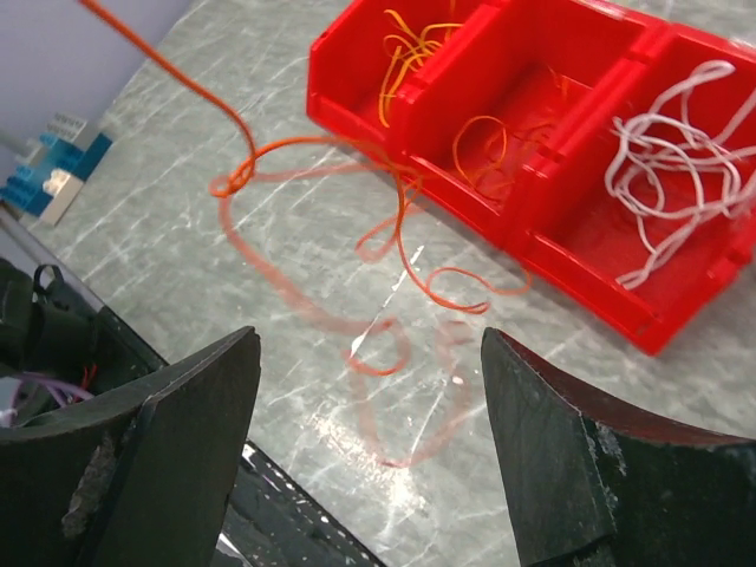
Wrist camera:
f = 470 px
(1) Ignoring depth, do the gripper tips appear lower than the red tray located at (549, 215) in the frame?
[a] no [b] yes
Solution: [b] yes
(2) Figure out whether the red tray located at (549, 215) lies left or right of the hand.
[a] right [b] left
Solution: [a] right
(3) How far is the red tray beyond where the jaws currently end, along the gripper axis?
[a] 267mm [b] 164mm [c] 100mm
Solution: [b] 164mm
